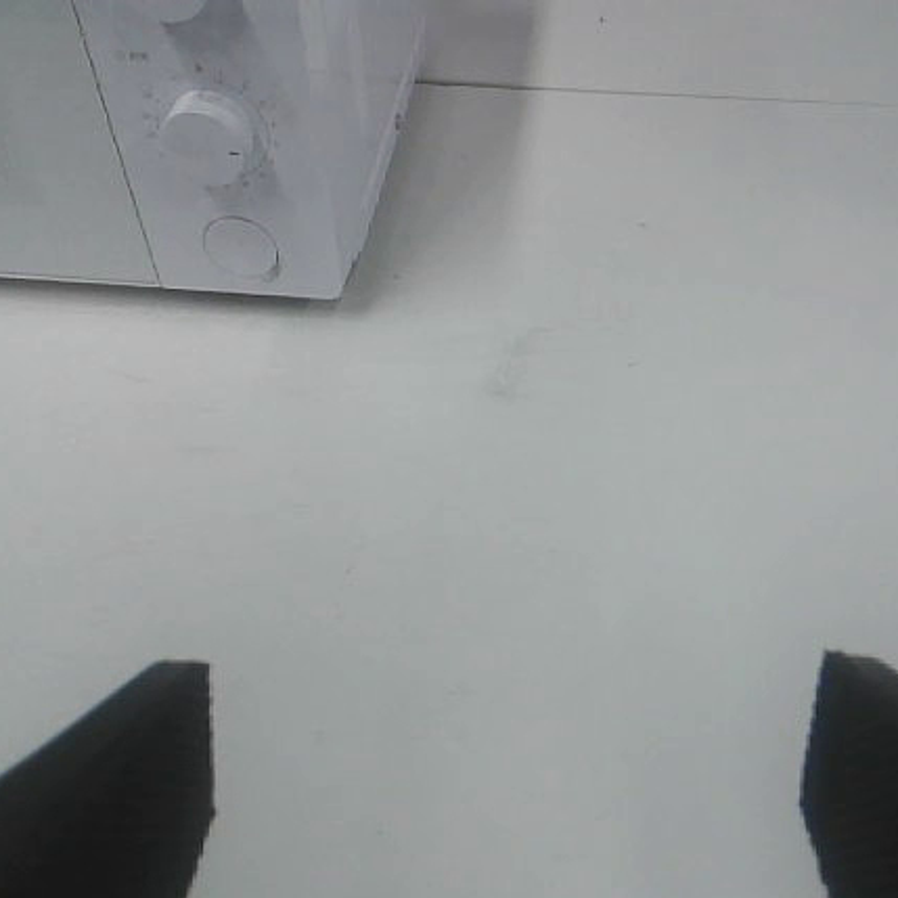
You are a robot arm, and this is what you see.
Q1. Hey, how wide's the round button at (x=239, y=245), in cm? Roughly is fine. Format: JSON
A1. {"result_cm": 4}

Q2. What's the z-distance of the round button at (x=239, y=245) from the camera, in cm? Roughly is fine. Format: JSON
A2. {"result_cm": 50}

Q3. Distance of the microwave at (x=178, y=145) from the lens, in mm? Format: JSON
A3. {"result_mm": 447}

